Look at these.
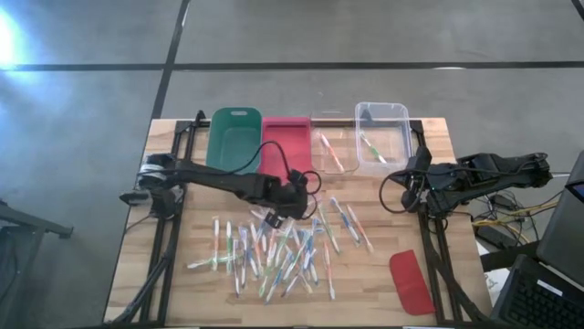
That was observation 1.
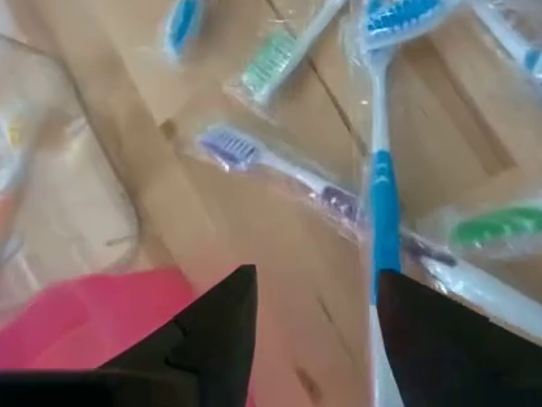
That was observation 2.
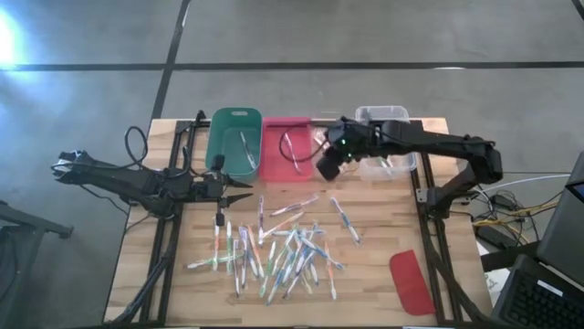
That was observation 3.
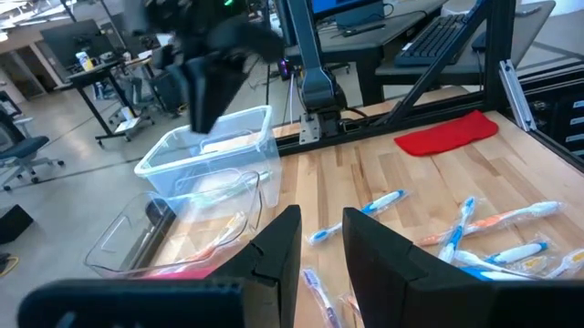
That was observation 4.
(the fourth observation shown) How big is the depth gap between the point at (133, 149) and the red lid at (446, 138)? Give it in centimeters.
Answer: Approx. 293.8 cm.
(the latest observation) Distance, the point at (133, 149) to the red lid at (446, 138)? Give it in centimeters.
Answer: Approx. 370.0 cm.
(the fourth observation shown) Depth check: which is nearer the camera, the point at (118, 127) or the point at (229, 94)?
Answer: The point at (229, 94).
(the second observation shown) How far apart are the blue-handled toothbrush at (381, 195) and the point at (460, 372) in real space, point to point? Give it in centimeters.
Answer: Approx. 10.5 cm.
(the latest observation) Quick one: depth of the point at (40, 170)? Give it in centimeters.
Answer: Approx. 383.6 cm.
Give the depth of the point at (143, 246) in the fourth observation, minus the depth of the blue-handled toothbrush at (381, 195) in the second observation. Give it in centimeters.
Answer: 38.6 cm.
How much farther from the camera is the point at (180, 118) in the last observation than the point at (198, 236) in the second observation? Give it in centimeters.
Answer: 384.2 cm.
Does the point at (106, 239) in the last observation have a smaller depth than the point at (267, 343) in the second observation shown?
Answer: No.
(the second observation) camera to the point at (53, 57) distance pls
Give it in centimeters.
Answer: Approx. 26.0 cm.
